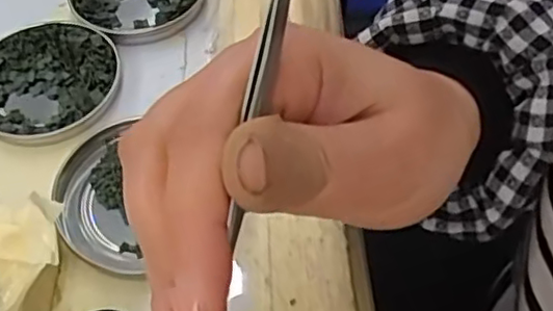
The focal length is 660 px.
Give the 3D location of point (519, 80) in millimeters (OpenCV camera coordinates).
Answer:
(85, -27, 244)

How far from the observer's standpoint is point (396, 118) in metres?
0.186

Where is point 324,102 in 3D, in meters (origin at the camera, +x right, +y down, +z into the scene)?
(0.013, -0.015, 0.180)

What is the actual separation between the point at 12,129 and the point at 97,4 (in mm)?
93

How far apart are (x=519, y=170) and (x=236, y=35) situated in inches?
6.61

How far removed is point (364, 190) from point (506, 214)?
9.7 centimetres

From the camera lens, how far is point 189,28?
14.10 inches

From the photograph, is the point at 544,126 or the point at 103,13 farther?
the point at 103,13

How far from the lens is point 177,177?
0.508 feet

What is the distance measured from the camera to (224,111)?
0.160 metres

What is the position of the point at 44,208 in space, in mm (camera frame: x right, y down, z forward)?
(-93, 21, 257)

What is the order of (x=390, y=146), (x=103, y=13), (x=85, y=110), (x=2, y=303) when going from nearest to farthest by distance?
1. (x=390, y=146)
2. (x=2, y=303)
3. (x=85, y=110)
4. (x=103, y=13)

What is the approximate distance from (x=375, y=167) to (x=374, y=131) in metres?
0.011

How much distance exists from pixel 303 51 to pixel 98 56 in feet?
0.610

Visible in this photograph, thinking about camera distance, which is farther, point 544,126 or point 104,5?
point 104,5

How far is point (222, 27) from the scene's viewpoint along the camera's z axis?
14.07 inches

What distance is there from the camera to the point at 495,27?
23.7cm

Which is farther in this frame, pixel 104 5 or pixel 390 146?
pixel 104 5

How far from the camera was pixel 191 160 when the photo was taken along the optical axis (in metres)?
0.153

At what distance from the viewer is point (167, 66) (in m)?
0.345

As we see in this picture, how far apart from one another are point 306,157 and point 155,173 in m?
0.038

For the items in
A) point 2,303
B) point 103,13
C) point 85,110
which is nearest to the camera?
point 2,303

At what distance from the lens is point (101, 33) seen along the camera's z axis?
344 mm
